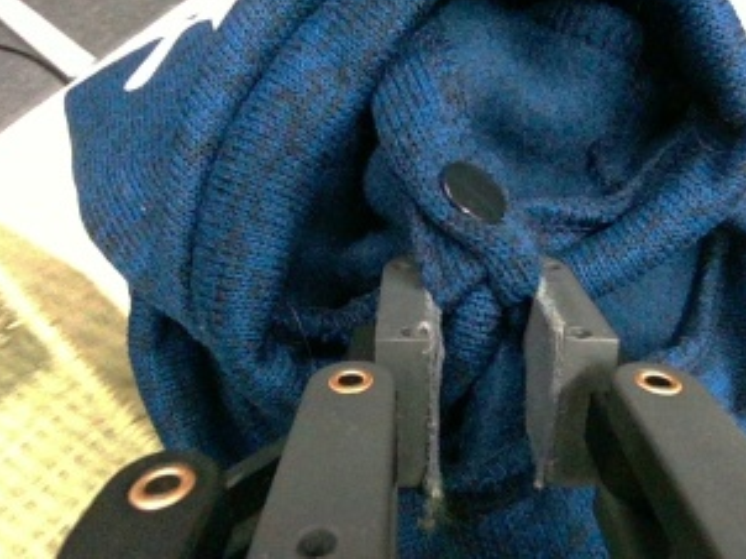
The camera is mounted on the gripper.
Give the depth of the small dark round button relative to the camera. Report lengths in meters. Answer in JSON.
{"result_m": 0.090}
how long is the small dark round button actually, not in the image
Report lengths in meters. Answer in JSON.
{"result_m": 0.012}
